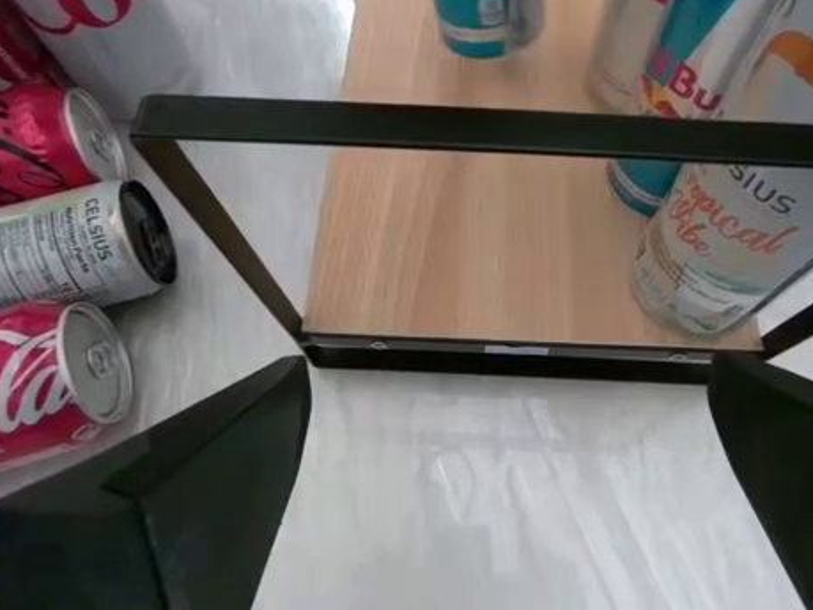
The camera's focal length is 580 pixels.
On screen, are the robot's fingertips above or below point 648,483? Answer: above
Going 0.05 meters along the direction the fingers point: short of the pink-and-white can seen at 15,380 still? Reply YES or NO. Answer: YES
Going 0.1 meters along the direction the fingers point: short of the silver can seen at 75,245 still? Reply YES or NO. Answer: YES
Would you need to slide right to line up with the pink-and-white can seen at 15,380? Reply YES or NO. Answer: NO
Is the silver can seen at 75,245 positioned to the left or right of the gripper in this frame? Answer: left
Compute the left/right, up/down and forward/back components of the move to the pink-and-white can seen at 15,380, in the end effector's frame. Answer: left 0.179 meters / down 0.052 meters / forward 0.096 meters
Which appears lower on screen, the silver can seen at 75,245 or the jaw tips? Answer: the jaw tips
